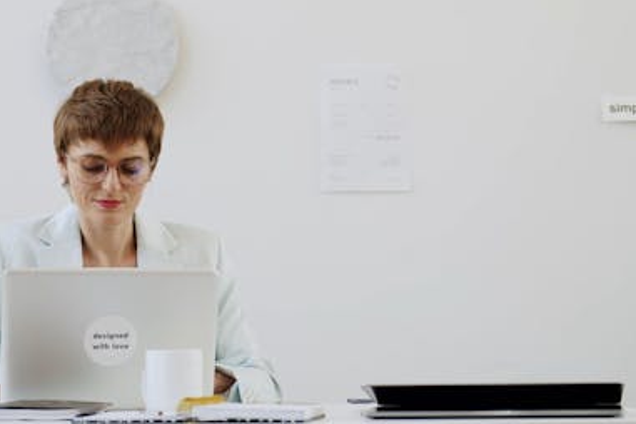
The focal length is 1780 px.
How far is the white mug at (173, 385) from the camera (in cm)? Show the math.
Endpoints: (173, 349), (173, 414)
Real size ~ 9.2 cm
Size in the image = 414 - 349 = 65 px
Depth = focal length * real size / size in the image = 1780 * 9.2 / 65 = 251.9 cm
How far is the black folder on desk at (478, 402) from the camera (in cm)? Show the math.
Endpoints: (371, 402), (622, 398)
Real size ~ 32.9 cm
Size in the image = sqrt((622 - 371)**2 + (402 - 398)**2) = 251 px
Depth = focal length * real size / size in the image = 1780 * 32.9 / 251 = 233.3 cm
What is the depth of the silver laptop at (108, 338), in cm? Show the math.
Endpoints: (1, 335), (215, 342)
Real size ~ 31.3 cm
Size in the image = sqrt((215 - 1)**2 + (342 - 335)**2) = 214 px
Depth = focal length * real size / size in the image = 1780 * 31.3 / 214 = 260.3 cm
